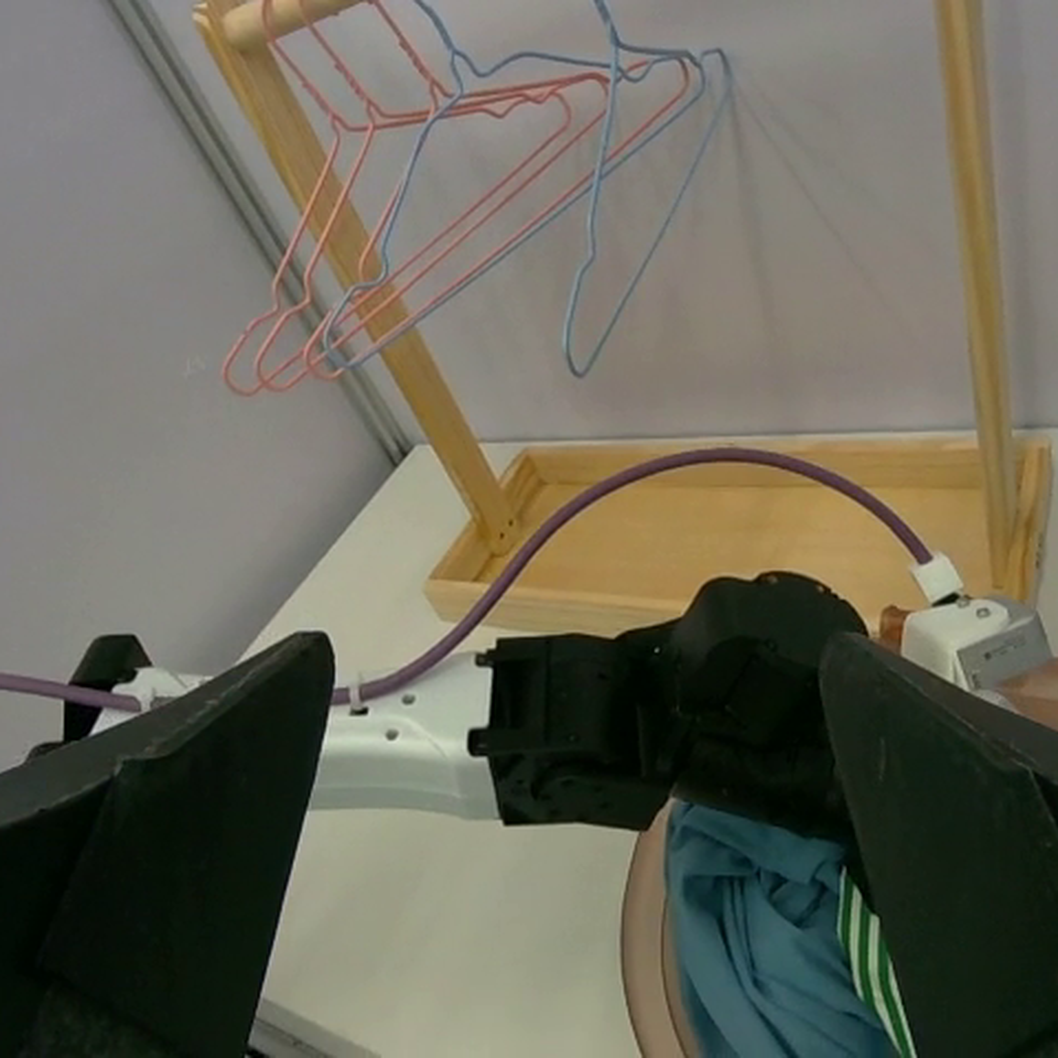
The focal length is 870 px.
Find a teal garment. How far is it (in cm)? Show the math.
Pixel: (754, 891)
Edge pixels: (677, 949), (836, 922)
Apparent size = √((836 − 677)² + (949 − 922)²) = 161 px
Real size ≈ 8.7 cm
Depth = focal length × real size ÷ apparent size = 870 × 8.7 ÷ 161 = 47.0 cm
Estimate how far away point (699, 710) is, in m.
0.36
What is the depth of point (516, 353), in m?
1.06
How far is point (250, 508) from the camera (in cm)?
108.1
